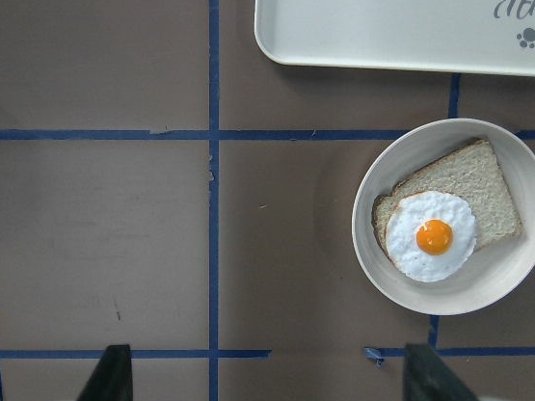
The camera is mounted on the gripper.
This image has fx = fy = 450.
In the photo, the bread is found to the right of the gripper.
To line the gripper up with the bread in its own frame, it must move 47 millimeters up.
